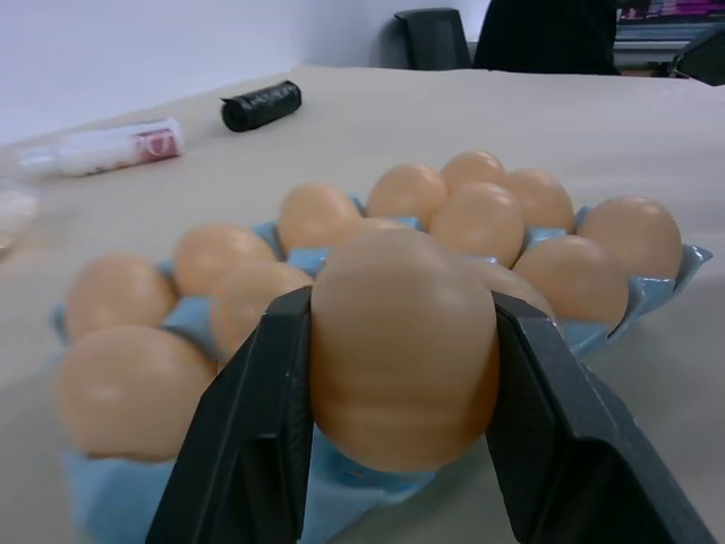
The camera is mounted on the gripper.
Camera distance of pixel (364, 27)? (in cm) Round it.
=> The depth is 92 cm.
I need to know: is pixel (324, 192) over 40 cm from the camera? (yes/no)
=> no
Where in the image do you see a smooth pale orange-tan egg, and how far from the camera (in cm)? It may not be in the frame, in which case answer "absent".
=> (403, 346), 7 cm
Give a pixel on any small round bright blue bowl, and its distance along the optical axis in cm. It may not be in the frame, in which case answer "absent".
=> absent
